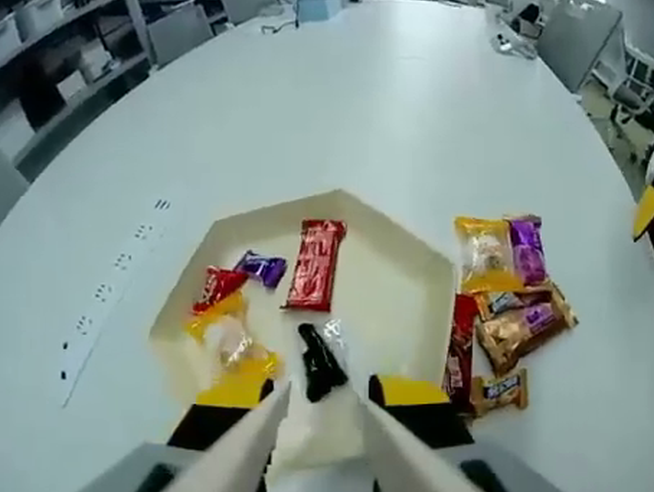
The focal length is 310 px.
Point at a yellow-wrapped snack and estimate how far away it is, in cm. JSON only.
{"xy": [226, 336], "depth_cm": 18.8}
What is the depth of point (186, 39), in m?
1.70
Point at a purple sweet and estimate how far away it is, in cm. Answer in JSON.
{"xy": [261, 269], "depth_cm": 23.1}
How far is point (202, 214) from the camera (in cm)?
30.2
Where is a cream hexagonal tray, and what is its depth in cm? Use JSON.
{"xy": [405, 273], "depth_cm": 21.8}
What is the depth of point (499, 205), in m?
0.26
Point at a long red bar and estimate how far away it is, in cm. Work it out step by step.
Position in the image: (313, 263)
Endpoints: (297, 260), (334, 268)
Span in pixels = sqrt((334 - 297)^2 + (268 - 260)^2) = 38 px
Real span: about 2.7 cm
Depth = focal length * real span / span in pixels = 310 * 2.7 / 38 = 22.0 cm
